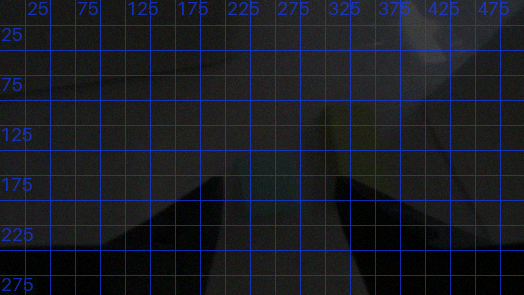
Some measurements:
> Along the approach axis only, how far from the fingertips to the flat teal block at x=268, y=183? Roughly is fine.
4 cm
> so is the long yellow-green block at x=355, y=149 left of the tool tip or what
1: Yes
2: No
2: No
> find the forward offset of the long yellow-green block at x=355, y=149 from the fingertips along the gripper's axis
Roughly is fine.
5 cm
